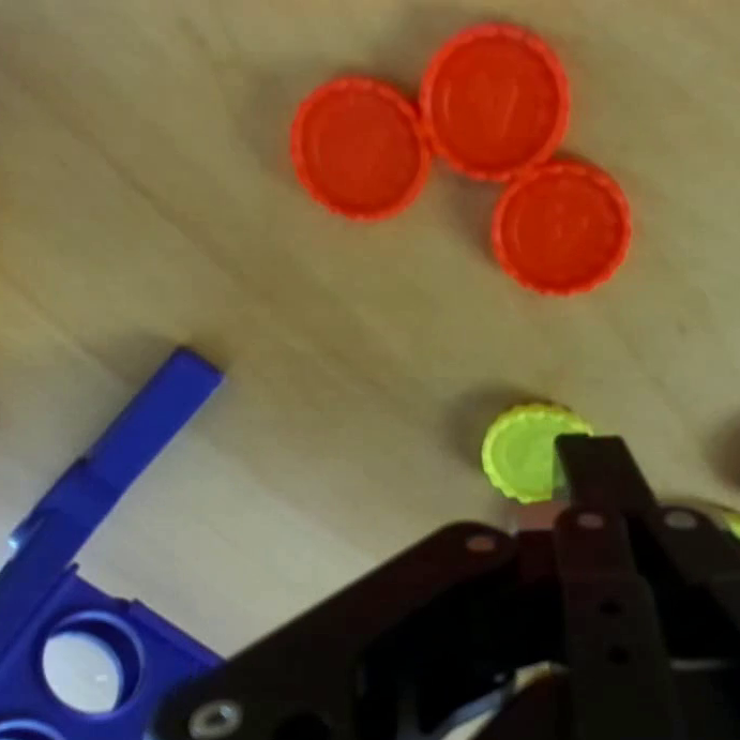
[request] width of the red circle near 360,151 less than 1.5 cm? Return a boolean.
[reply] false
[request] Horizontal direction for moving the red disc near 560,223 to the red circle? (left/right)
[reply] left
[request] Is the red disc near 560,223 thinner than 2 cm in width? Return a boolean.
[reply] false
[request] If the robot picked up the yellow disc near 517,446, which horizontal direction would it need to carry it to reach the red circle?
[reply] left
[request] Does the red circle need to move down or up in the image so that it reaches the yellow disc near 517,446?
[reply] down
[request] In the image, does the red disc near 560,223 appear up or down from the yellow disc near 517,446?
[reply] up
